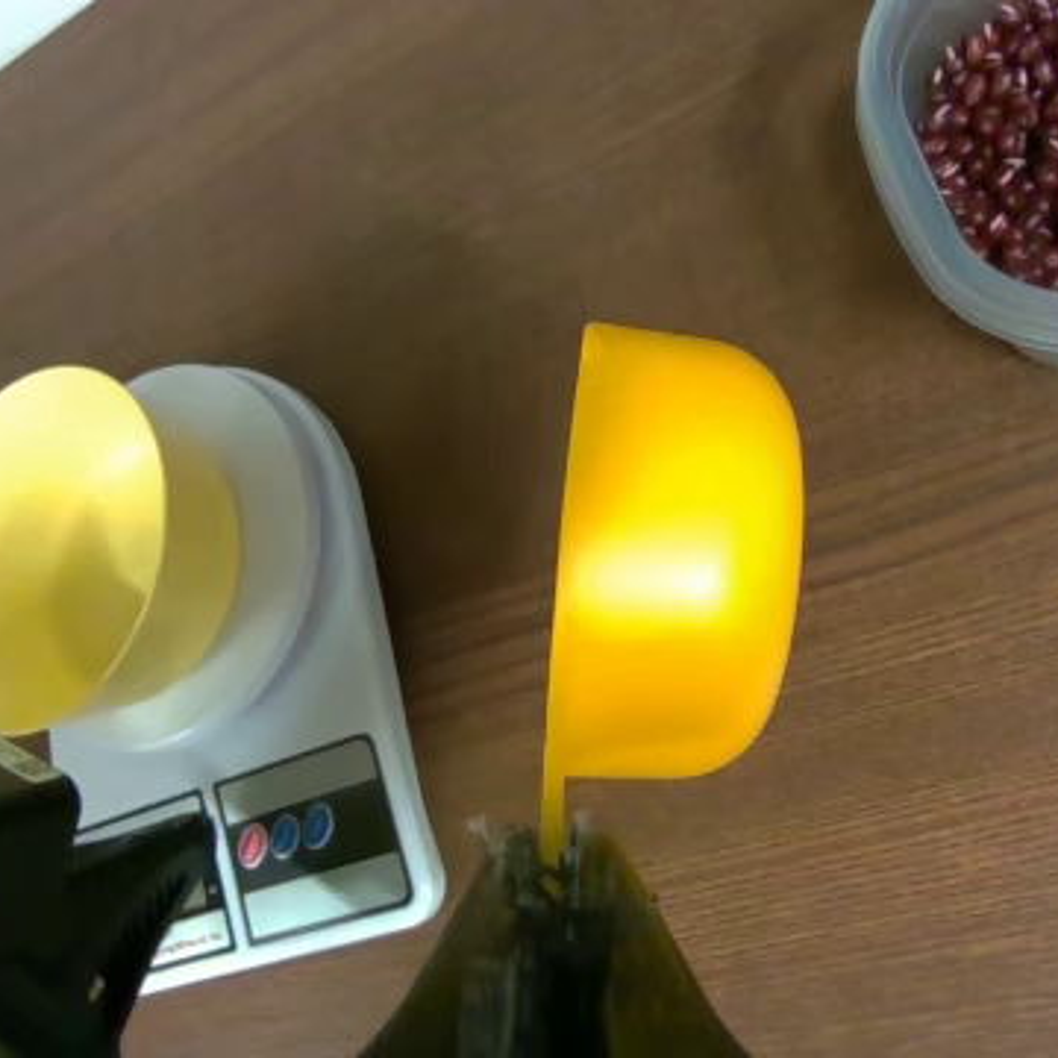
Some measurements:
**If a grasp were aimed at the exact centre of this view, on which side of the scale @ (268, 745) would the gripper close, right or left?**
Right

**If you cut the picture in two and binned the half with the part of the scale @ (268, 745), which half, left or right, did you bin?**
Left

